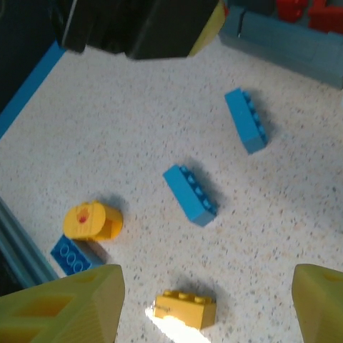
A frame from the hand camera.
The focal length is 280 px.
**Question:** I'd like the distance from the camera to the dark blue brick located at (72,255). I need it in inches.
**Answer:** 12.7 in

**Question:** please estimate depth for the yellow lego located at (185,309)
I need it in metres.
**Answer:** 0.239 m

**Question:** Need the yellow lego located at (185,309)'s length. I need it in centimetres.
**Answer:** 5.6 cm

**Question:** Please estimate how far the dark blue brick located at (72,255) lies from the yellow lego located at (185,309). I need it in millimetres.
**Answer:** 161 mm

